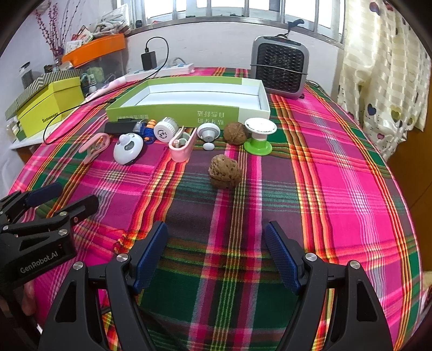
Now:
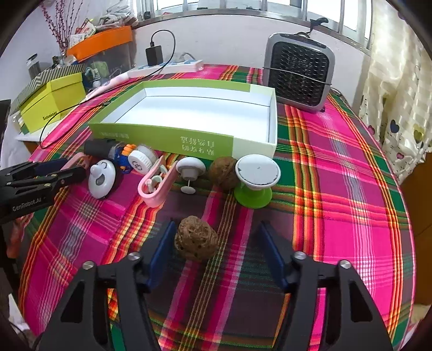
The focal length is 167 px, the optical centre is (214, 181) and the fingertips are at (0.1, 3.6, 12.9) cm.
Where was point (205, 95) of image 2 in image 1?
[204, 89]
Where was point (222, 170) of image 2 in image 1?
[234, 128]
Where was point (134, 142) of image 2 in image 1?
[156, 119]
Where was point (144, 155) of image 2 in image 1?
[170, 124]
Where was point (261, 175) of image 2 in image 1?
[264, 127]
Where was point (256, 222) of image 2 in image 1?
[265, 164]
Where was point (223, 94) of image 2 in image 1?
[219, 88]
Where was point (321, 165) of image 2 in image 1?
[305, 131]
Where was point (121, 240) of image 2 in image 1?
[154, 188]
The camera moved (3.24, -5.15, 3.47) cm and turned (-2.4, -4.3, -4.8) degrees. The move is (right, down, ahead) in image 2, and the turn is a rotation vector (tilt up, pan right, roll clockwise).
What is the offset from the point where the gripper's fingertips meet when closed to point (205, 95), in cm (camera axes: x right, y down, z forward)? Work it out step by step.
Same point in image 1: (204, 89)
Lens distortion: large, but it mostly cancels out here
With the camera's turn undone = (204, 89) rotated by (2.4, 4.3, 4.8) degrees = (225, 80)
Parallax in x = 225 - 205 = 20 px
Pixels from centre = 225 - 214 = 11 px
Depth = (focal length * move right - pixels from centre * move ahead) / parallax = (167 * 3.24 - 11 * 3.47) / 20 = (541.08 - 38.17) / 20 = 502.91 / 20 = 25.1 cm
Right of the camera ≈ -1.5 cm
Down from the camera ≈ -14.3 cm
Offset = (right, down, depth) - fingertips = (-1.5, -14.3, 25.1) - (0.1, 3.6, 12.9) = (-1.6, -17.9, 12.2) cm
Between the fingers? no
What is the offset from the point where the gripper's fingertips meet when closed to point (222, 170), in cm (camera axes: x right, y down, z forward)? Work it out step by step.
Same point in image 1: (234, 128)
Lens distortion: small
With the camera's turn undone = (234, 128) rotated by (2.4, 4.3, 4.8) degrees = (252, 122)
Parallax in y = 122 - 170 = -48 px
Pixels from centre = 122 - 181 = -59 px
Depth = (focal length * move down - pixels from centre * move ahead) / parallax = (167 * (-5.15) - (-59) * 3.47) / (-48) = (-860.05 - (-204.73)) / (-48) = -655.32 / (-48) = 13.7 cm
Right of the camera = (x - centre x) * depth / focal length = (222 - 214) * 13.7 / 167 = 0.7 cm
Down from the camera = (y - centre y) * depth / focal length = (170 - 181) * 13.7 / 167 = -0.9 cm
Offset = (right, down, depth) - fingertips = (0.7, -0.9, 13.7) - (0.1, 3.6, 12.9) = (0.6, -4.5, 0.8) cm
Between the fingers? no
